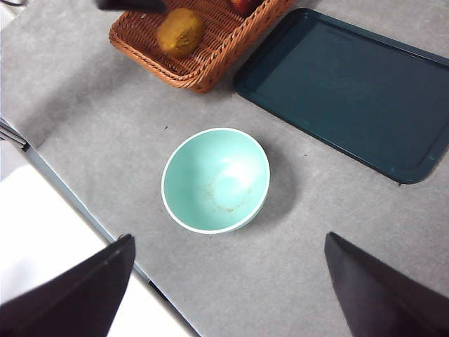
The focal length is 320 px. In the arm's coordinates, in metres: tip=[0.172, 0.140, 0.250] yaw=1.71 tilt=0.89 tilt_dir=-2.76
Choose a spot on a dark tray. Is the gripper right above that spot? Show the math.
Dark tray: at (363, 91)
Where the gripper would land: (295, 300)
Offset right in the image ≈ 0.105 m
Offset up in the image ≈ 0.233 m
Image right, in the arm's axes = (cos(yaw), sin(yaw)) = (cos(1.71), sin(1.71)) = (-0.139, 0.990)
Image up, in the arm's axes = (-sin(yaw), cos(yaw)) = (-0.990, -0.139)
Move = offset right × image right + offset up × image up = 0.105 × (-0.139, 0.990) + 0.233 × (-0.990, -0.139) = (-0.245, 0.072) m
Target = tip + move = (0.172, 0.140) + (-0.245, 0.072) = (-0.073, 0.212) m
Length of the move = √((-0.245)² + 0.072²) = 0.255 m
Lined up (within 0.02 m)? 0.255 ≥ 0.02, so no
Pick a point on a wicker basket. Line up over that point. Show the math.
Wicker basket: at (223, 31)
Where the gripper would land: (295, 300)
Offset right in the image ≈ -0.071 m
Offset up in the image ≈ 0.375 m
Image right, in the arm's axes = (cos(yaw), sin(yaw)) = (cos(1.71), sin(1.71)) = (-0.139, 0.990)
Image up, in the arm's axes = (-sin(yaw), cos(yaw)) = (-0.990, -0.139)
Move = offset right × image right + offset up × image up = -0.071 × (-0.139, 0.990) + 0.375 × (-0.990, -0.139) = (-0.361, -0.122) m
Target = tip + move = (0.172, 0.140) + (-0.361, -0.122) = (-0.189, 0.018) m
Length of the move = √((-0.361)² + (-0.122)²) = 0.381 m
Already lined up (within 0.02 m)? 0.381 ≥ 0.02, so no
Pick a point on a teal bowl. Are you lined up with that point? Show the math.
Teal bowl: at (215, 177)
Where the gripper would land: (295, 300)
Offset right in the image ≈ -0.083 m
Offset up in the image ≈ 0.142 m
Image right, in the arm's axes = (cos(yaw), sin(yaw)) = (cos(1.71), sin(1.71)) = (-0.139, 0.990)
Image up, in the arm's axes = (-sin(yaw), cos(yaw)) = (-0.990, -0.139)
Move = offset right × image right + offset up × image up = -0.083 × (-0.139, 0.990) + 0.142 × (-0.990, -0.139) = (-0.129, -0.102) m
Target = tip + move = (0.172, 0.140) + (-0.129, -0.102) = (0.043, 0.038) m
Length of the move = √((-0.129)² + (-0.102)²) = 0.164 m
Lined up (within 0.02 m)? 0.164 ≥ 0.02, so no
